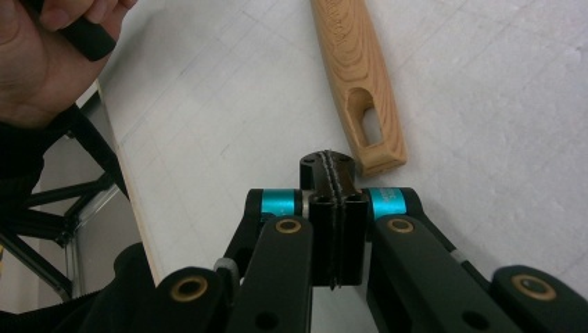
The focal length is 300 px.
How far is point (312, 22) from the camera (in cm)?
15.6
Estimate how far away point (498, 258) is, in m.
0.08
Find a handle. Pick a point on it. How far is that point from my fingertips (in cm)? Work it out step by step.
Where the fingertips would meet: pixel (317, 183), depth ~ 11.2 cm
Handle: pixel (361, 90), depth ~ 10.8 cm
Ahead = object depth - fingertip depth = 10.8 - 11.2 = -0.4 cm
Right of the fingertips ~ 1.5 cm
Down from the fingertips ~ -3.4 cm
Distance = sqrt(ahead**2 + right**2 + down**2) = sqrt((-0.4)**2 + 1.5**2 + (-3.4)**2) = 3.7 cm
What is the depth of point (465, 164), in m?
0.09
